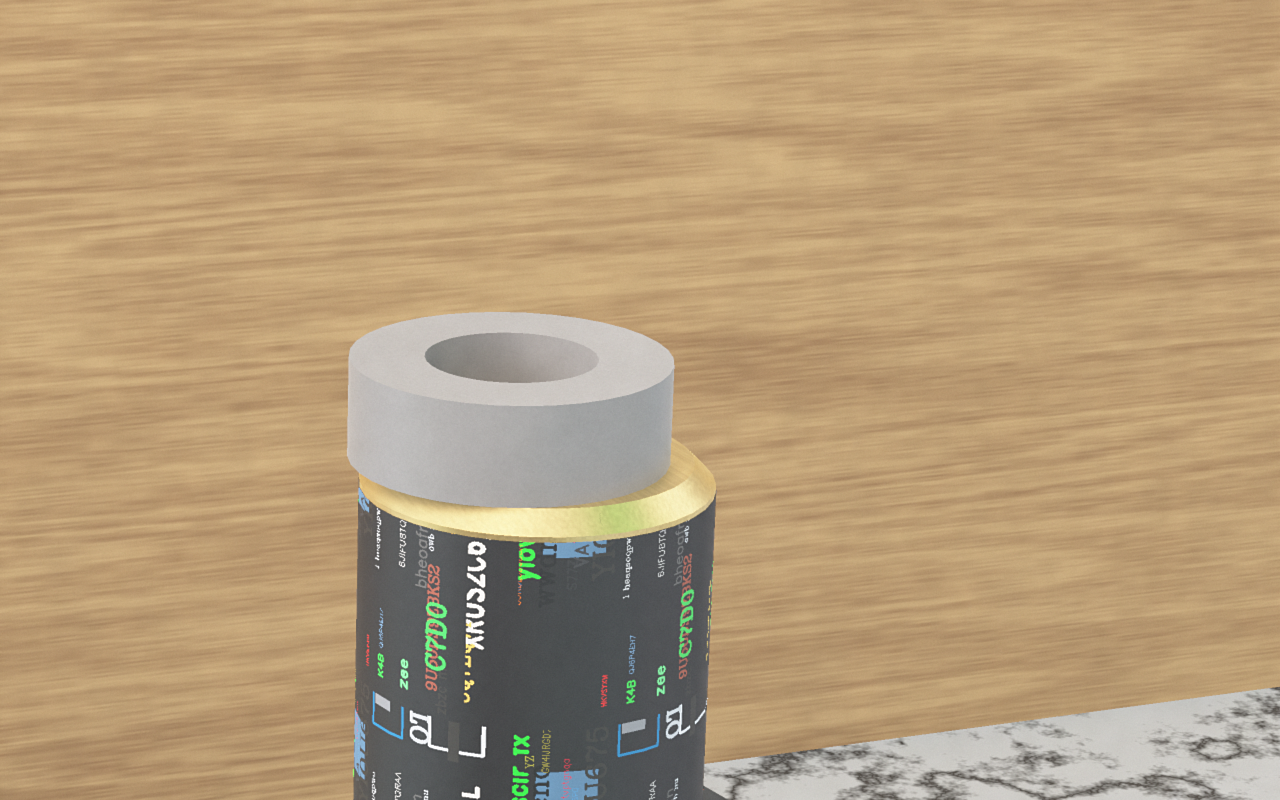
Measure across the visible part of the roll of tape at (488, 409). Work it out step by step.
True size ≈ 5.9 cm
Endpoints: (348, 407), (671, 412)
Size in the image = √((671 − 348)² + (412 − 407)²) = 323 px
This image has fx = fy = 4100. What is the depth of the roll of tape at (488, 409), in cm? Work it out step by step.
Depth = focal length × true size ÷ size in the image = 4100 × 5.9 ÷ 323 = 74.9 cm
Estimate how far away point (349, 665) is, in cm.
360.1
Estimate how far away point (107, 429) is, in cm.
344.4
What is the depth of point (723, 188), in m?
3.615
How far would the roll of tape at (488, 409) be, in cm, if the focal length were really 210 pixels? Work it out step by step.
Depth = focal length × true size ÷ size in the image = 210 × 5.9 ÷ 323 = 3.8 cm
